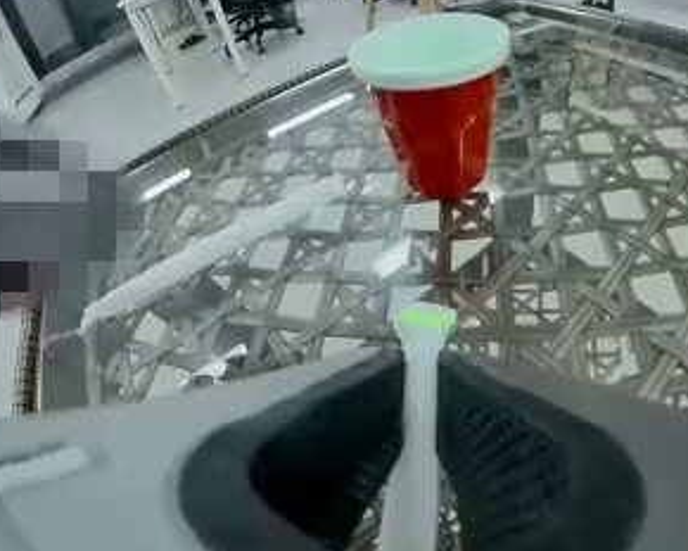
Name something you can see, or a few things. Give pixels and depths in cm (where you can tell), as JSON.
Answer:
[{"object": "red cup", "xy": [430, 112], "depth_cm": 13.7}, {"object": "pale straw", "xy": [413, 469]}]

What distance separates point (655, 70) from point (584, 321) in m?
0.27

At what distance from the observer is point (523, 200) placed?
18.9 cm

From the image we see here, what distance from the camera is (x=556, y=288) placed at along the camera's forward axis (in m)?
0.16

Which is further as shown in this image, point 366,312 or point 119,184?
point 119,184

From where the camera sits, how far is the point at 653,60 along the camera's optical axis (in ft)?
0.71

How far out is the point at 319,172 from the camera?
10.18 inches

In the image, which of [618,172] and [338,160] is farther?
[338,160]

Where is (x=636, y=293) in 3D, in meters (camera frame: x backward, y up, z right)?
(-0.138, -0.016, 0.136)

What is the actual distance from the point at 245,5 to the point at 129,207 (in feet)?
9.51

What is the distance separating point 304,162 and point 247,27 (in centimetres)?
361.8

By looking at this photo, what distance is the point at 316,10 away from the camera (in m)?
3.06

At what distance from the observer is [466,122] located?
14.2 centimetres

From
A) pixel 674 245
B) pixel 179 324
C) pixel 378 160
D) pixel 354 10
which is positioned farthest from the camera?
pixel 354 10

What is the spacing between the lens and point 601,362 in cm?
13.1

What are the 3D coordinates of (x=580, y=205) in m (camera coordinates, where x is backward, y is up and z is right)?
(-0.174, 0.034, 0.134)

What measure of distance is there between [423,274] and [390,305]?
0.02 m

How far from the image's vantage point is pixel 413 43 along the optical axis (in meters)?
0.15
